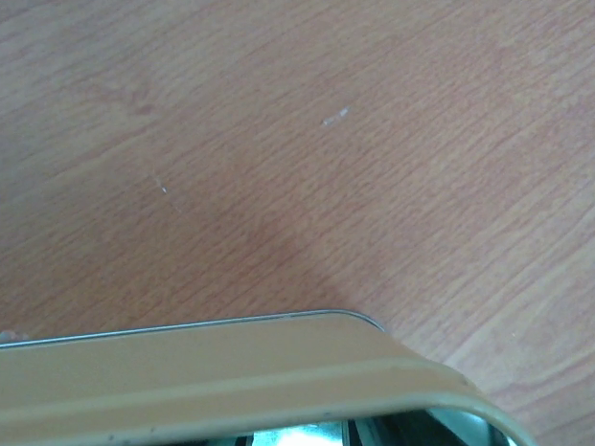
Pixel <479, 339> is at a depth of 111 mm.
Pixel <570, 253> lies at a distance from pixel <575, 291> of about 12 mm.
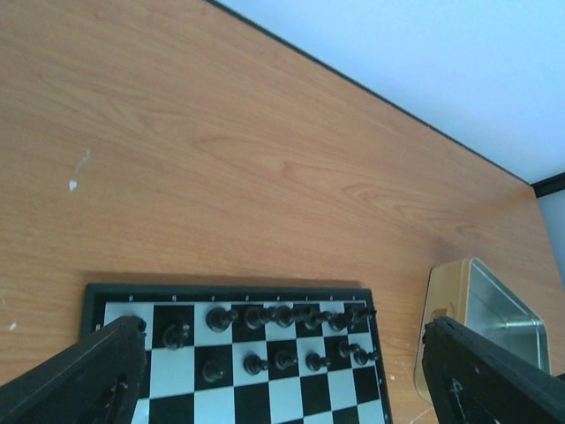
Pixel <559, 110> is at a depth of 617 mm.
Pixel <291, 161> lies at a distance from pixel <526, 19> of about 383 mm.
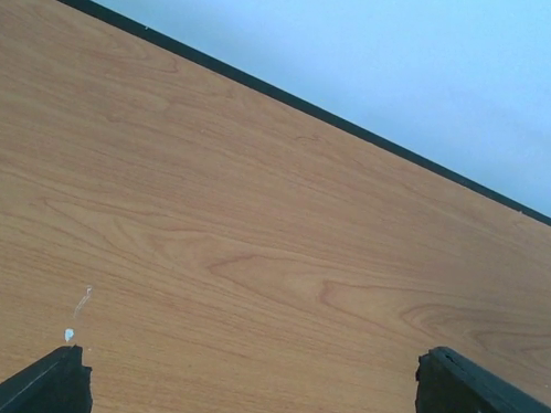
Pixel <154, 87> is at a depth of 400 mm.
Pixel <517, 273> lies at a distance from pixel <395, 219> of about 188 mm.
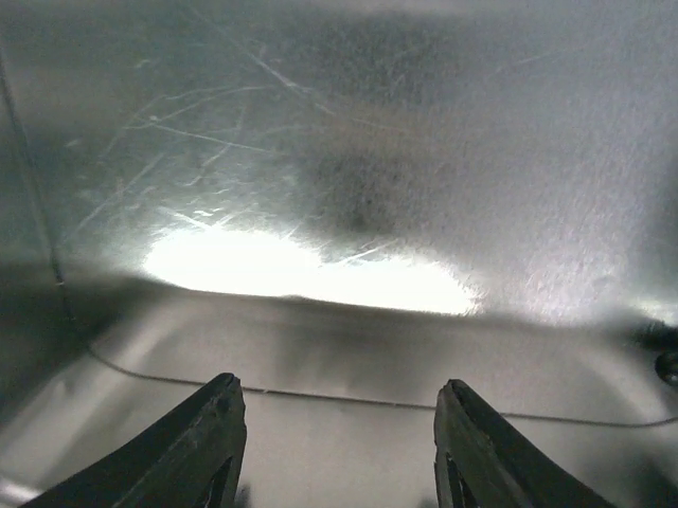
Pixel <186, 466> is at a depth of 61 mm.
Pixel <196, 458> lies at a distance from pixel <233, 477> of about 24 mm.
